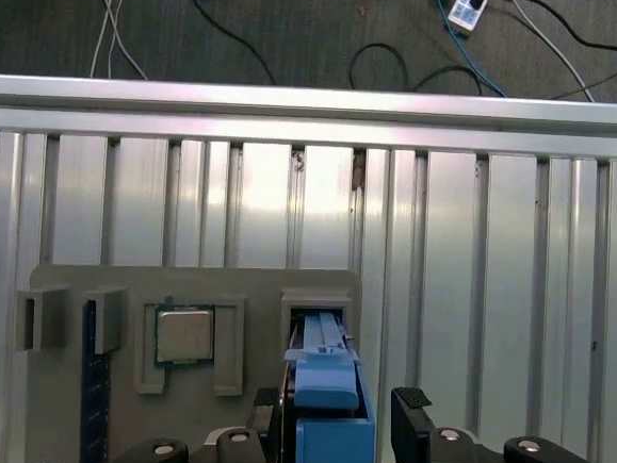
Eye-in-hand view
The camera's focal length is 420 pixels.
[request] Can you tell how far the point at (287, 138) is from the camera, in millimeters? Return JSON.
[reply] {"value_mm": 276}
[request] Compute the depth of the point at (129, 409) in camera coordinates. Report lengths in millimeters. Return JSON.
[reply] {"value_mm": 257}
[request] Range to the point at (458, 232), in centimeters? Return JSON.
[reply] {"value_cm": 27.4}
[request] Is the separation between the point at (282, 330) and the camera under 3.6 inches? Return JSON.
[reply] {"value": false}
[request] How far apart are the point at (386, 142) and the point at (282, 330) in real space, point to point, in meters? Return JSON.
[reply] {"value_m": 0.137}
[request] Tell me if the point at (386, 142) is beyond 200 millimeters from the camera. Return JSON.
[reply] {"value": true}
